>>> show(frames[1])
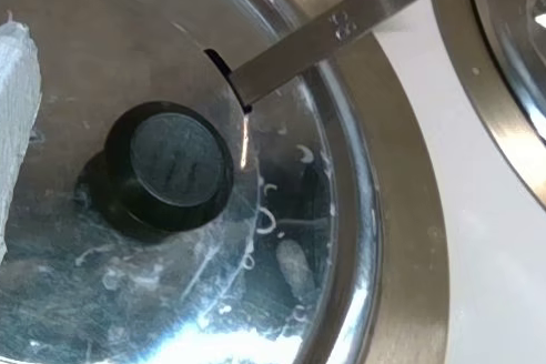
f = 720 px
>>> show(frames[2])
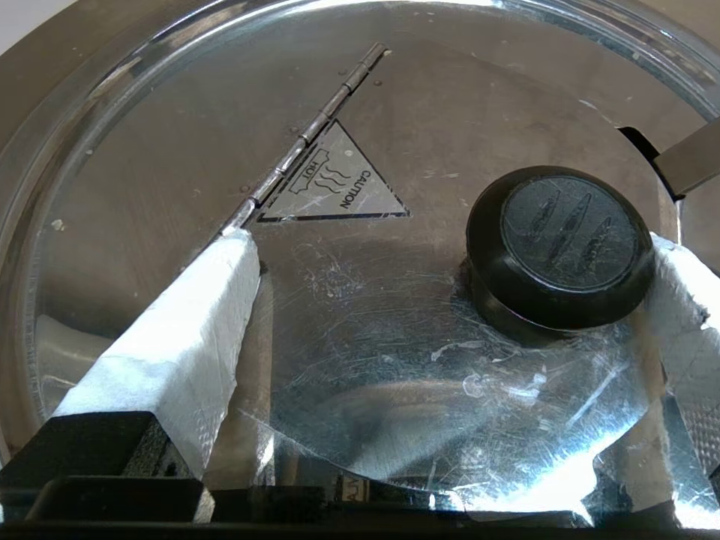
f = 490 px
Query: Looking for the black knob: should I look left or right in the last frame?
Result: right
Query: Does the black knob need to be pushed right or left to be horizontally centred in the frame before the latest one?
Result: right
